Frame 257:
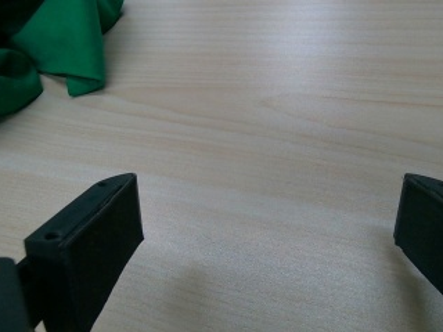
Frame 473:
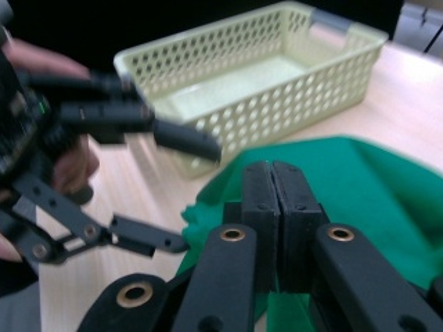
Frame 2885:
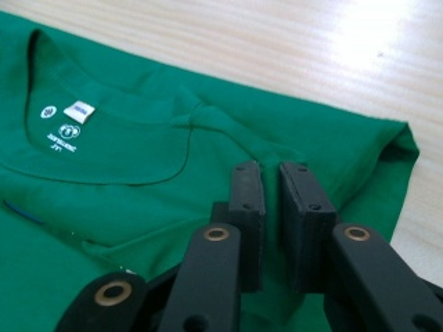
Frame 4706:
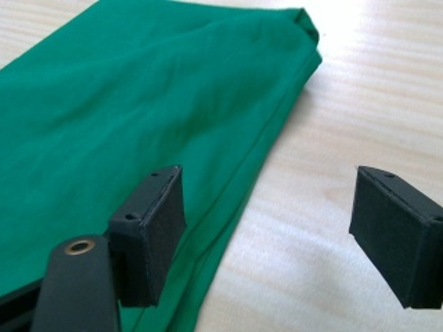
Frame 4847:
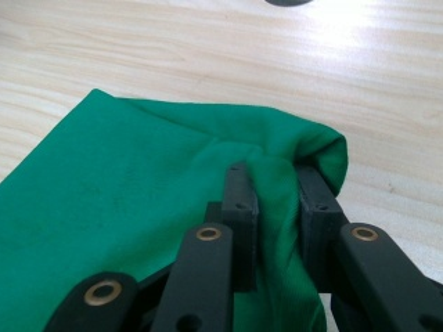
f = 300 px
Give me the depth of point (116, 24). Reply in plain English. 25.0 cm, roughly.
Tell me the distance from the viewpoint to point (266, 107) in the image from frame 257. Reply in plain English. It's about 15.2 cm away.
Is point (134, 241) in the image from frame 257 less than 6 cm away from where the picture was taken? nope
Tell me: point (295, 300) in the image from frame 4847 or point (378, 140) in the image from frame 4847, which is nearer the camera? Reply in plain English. Point (295, 300) in the image from frame 4847 is nearer.
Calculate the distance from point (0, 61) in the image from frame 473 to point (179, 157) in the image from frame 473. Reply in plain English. It comes to 18.6 cm.
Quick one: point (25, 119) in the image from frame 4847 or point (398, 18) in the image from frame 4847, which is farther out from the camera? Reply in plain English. I'd go with point (25, 119) in the image from frame 4847.
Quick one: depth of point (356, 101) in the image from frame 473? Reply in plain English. It's about 39.6 cm away.
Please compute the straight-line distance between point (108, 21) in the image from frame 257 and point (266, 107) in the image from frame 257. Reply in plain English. It's about 14.7 cm.
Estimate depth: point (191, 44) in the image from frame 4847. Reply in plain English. Looks like 21.9 cm.
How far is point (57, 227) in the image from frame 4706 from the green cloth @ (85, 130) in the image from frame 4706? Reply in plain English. About 5.7 cm, straight-line.
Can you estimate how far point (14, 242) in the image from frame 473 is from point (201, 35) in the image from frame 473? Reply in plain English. 39.0 cm
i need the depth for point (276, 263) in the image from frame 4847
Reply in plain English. It's 7.7 cm away.
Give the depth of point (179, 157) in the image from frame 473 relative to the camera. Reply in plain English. I'd estimate 32.1 cm.
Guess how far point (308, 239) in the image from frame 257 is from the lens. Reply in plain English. Maybe 10.9 cm.
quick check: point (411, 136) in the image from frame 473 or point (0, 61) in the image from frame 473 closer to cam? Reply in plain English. Point (0, 61) in the image from frame 473 is nearer the lens.
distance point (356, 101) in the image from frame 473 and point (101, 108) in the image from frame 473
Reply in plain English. approx 34.0 cm
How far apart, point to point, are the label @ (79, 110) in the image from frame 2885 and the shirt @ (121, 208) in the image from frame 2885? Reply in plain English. It comes to 8.4 cm.
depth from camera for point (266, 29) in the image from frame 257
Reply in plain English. I'd say 19.1 cm.
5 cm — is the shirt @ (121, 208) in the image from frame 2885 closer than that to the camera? nope
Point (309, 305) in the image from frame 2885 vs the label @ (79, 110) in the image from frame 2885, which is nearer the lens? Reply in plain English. Pretty sure it's point (309, 305) in the image from frame 2885.
